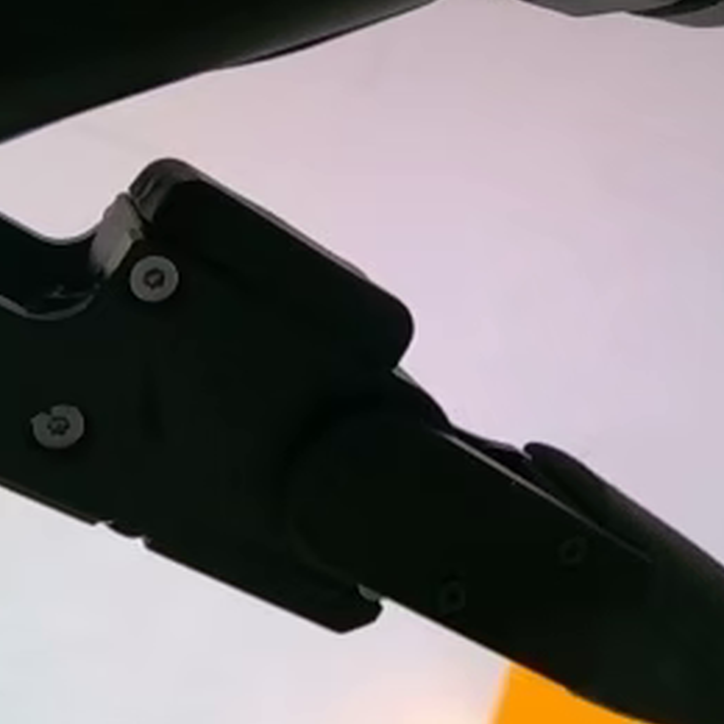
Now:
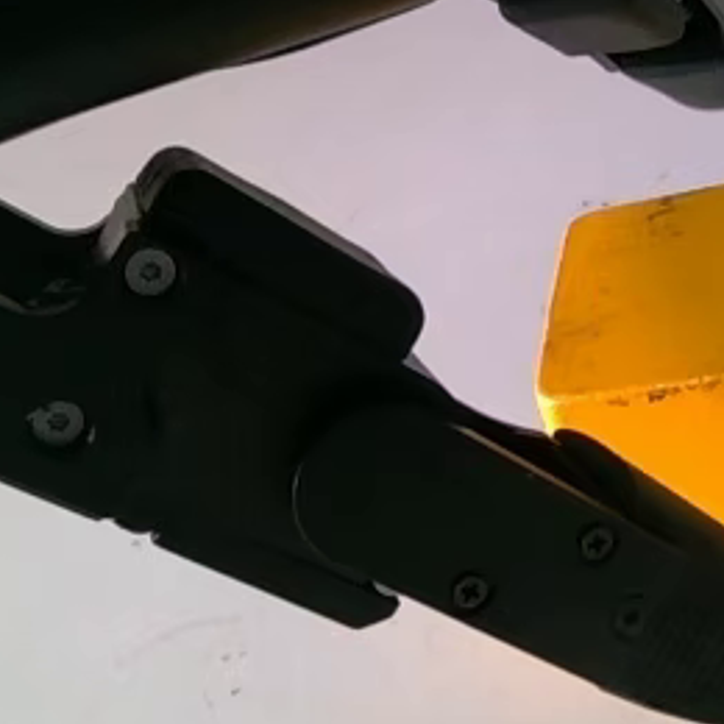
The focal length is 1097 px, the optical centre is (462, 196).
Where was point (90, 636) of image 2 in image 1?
[38, 693]
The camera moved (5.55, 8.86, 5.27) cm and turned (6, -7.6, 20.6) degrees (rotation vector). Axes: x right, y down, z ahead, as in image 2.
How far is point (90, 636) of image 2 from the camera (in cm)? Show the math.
Same point in image 1: (38, 693)
Lens distortion: small
With the camera's turn undone = (38, 693) rotated by (-6, 7.6, -20.6) degrees = (400, 916)
Disparity in x = 400 - 90 = 310 px
Pixels from centre = 400 - 462 = -62 px
Depth = (focal length × move right - pixels from centre × move ahead) / disparity = (1097 × 5.55 - (-62) × 5.27) / 310 = (6088.35 - (-326.74)) / 310 = 6415.09 / 310 = 20.7 cm
